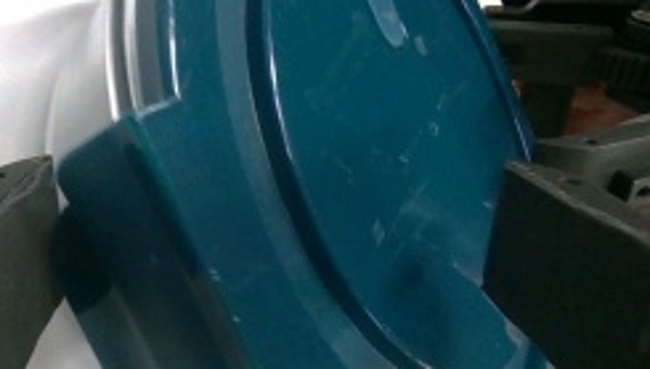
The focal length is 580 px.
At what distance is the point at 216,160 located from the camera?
76mm

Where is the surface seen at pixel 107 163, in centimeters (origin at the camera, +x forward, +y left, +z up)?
(7.3, 2.9, 0.3)

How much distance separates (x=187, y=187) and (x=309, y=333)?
27mm

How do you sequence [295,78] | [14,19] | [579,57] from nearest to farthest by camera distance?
[295,78], [14,19], [579,57]

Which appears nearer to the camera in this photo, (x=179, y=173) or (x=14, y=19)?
(x=179, y=173)

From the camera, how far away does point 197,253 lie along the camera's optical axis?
7.0 centimetres

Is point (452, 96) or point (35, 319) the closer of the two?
point (35, 319)

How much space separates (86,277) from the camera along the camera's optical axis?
0.291 ft

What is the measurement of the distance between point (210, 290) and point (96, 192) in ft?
0.072

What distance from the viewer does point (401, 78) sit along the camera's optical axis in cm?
13.9

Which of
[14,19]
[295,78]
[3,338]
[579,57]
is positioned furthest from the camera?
[579,57]

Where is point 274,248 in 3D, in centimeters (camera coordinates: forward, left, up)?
(8.0, 0.7, -0.9)

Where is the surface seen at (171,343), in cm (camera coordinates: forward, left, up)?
(7.7, 2.1, -2.2)

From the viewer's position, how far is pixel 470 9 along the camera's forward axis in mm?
182

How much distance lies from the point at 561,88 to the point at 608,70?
0.016 meters

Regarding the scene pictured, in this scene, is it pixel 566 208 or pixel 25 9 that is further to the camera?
pixel 25 9

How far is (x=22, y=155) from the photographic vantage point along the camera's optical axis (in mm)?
122

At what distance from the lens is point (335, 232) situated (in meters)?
0.089

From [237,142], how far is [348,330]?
0.034 meters

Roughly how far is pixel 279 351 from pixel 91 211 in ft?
0.108

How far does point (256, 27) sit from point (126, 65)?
22 millimetres

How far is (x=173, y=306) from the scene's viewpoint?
7.5 centimetres

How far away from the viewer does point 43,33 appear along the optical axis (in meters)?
0.141
